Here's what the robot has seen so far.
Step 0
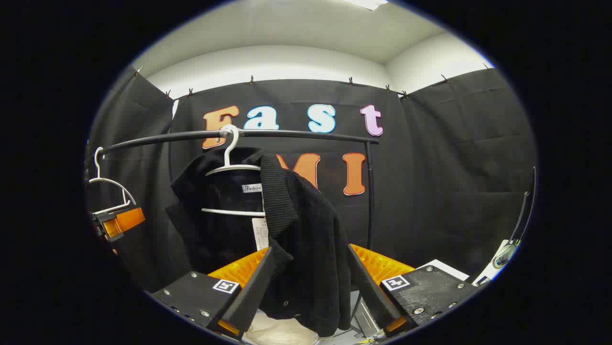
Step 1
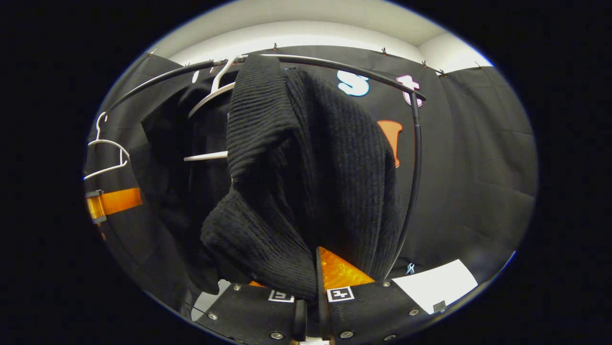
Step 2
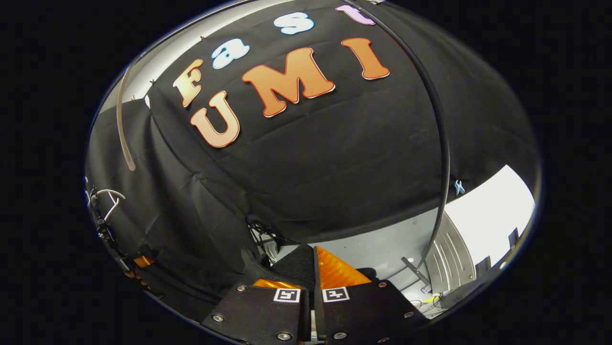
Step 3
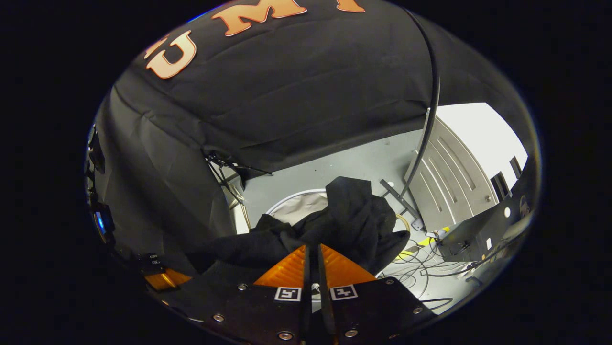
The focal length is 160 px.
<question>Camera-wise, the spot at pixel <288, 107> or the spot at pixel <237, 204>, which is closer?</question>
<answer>It looks like the spot at pixel <288, 107> is nearer.</answer>
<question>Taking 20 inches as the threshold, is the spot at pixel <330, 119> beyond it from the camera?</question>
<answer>yes</answer>
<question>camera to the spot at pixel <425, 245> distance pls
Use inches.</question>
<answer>24.8 inches from the camera.</answer>
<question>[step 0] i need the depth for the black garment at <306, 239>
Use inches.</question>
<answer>I'd say 9.0 inches.</answer>
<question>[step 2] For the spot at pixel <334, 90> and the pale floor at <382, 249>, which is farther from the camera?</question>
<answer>The pale floor at <382, 249> is further.</answer>
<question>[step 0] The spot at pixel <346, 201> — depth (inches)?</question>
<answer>I'd say 39.9 inches.</answer>
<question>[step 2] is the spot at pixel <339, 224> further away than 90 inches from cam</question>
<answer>no</answer>
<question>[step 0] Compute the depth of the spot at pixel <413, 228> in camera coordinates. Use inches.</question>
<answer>Close to 41.6 inches.</answer>
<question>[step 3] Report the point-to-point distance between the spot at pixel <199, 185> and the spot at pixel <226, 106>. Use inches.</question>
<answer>~22.5 inches</answer>
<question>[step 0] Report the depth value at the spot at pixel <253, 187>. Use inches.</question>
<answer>The spot at pixel <253, 187> sits about 10.8 inches away.</answer>
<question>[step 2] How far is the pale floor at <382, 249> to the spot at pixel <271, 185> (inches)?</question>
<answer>Estimated: 38.2 inches.</answer>
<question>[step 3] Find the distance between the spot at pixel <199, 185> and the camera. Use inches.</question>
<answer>The camera is 30.9 inches from the spot at pixel <199, 185>.</answer>
